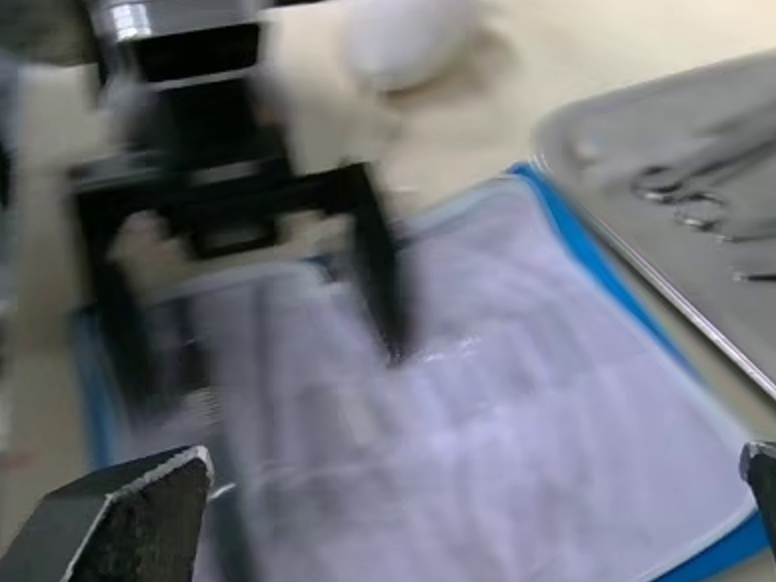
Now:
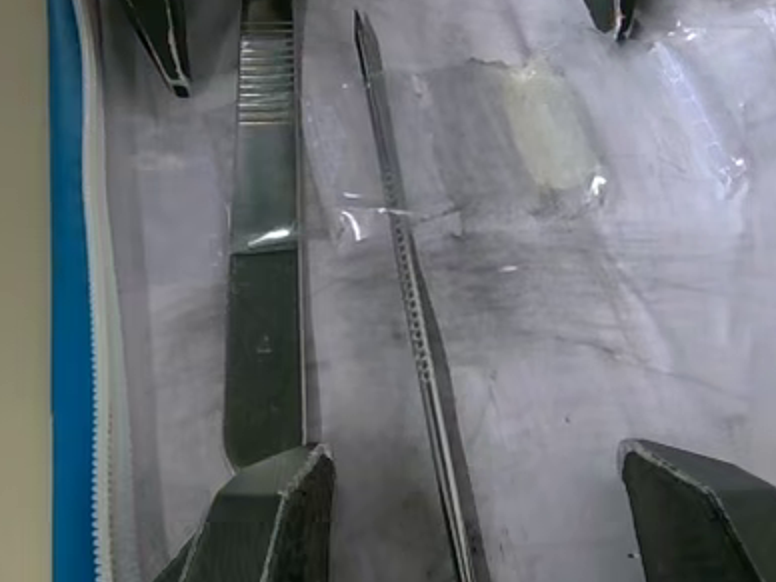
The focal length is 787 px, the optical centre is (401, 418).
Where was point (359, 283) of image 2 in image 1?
[263, 510]
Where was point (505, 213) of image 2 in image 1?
[337, 462]
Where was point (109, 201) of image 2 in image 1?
hidden
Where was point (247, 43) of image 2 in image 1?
[192, 389]
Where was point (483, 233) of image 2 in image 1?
[327, 474]
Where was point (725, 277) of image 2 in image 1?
[451, 481]
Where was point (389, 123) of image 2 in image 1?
[273, 423]
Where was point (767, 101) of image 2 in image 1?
[466, 389]
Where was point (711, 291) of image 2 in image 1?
[444, 489]
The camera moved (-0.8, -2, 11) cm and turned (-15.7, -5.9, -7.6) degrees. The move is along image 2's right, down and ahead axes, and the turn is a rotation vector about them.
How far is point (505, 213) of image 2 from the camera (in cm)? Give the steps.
Same point in image 1: (337, 462)
Lens distortion: small
Corrected for the turn = (337, 462) rotated by (15.7, 5.9, 7.6) degrees = (427, 241)
Shift in x = 427 - 505 = -78 px
Pixels from centre = 427 - 401 = 26 px
Depth = (focal length × move right - pixels from centre × move ahead) / shift = (787 × (-0.8) - 26 × 11) / (-78) = (-629.6 - 286) / (-78) = -915.6 / (-78) = 11.7 cm
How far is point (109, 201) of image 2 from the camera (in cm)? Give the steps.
Same point in image 1: hidden, so can't triangulate
Depth ≈ 12.1 cm
